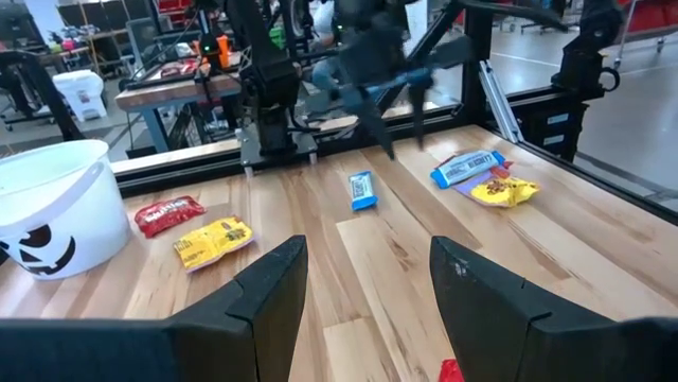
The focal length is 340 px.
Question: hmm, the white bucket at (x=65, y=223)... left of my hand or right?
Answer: left

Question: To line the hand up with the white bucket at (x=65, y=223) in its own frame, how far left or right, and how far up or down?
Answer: 12 in left / 4 in down

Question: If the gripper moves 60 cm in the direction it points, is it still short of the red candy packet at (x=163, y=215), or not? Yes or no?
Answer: no

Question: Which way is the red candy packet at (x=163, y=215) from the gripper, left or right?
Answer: left

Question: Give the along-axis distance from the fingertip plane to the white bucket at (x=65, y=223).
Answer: 9 in

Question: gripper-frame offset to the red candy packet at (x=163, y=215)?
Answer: 10 in left / 5 in down / 13 in forward

